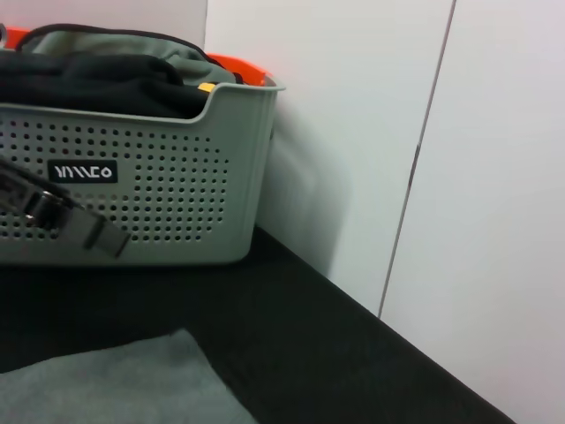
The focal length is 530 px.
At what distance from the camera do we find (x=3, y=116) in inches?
17.15

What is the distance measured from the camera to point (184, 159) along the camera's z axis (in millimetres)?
502

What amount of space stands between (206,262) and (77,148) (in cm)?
17.6

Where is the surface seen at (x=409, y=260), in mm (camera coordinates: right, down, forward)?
(114, 43, 506)

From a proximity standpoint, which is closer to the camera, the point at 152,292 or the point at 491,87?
the point at 491,87

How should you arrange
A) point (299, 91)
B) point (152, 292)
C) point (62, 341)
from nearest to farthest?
point (62, 341)
point (152, 292)
point (299, 91)

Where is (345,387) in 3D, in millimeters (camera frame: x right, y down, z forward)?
(44, 135, 420)

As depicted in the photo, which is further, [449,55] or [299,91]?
[299,91]

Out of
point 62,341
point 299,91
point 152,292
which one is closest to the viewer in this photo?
point 62,341

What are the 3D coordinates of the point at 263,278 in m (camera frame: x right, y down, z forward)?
(-0.027, 0.069, 0.570)

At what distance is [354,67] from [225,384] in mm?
332

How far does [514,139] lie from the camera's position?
1.328ft

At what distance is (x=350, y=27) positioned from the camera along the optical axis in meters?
0.542

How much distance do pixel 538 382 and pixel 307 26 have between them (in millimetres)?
417

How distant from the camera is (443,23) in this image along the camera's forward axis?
0.446 meters

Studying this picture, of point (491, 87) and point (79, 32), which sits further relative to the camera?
point (79, 32)

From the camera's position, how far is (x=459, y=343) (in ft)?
1.526

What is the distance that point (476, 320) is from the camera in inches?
17.68

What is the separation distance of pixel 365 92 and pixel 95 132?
0.850 feet

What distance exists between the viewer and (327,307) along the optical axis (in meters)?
0.537

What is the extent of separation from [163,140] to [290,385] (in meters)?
0.240

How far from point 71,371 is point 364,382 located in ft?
0.723

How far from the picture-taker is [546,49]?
378 mm
